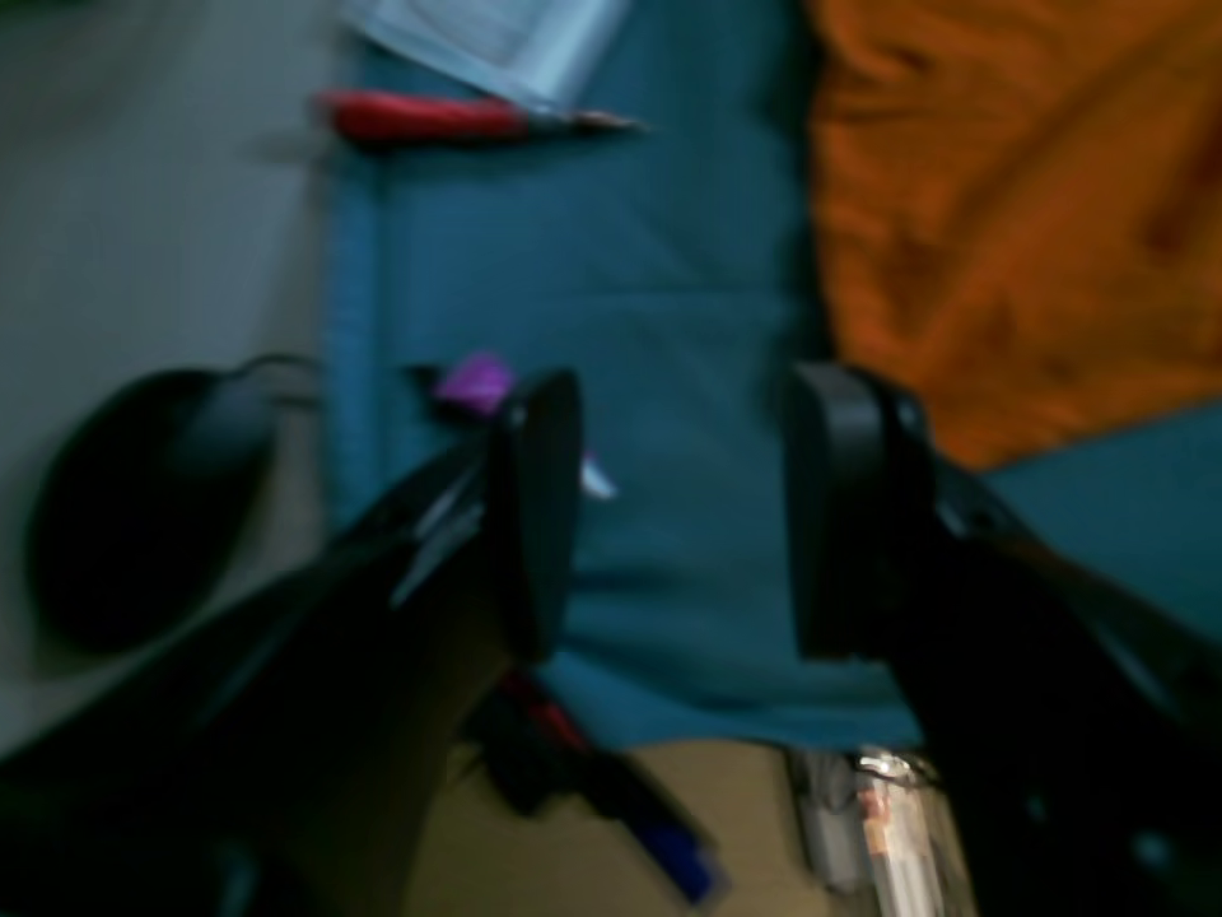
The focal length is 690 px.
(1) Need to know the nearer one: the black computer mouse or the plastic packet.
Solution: It's the black computer mouse.
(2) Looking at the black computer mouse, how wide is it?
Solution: Maybe 7.4 centimetres.
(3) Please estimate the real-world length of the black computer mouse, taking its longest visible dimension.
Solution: 11.2 centimetres end to end.
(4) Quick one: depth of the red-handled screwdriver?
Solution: Its depth is about 30.0 centimetres.
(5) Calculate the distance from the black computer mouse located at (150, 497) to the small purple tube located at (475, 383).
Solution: My estimate is 12.4 centimetres.
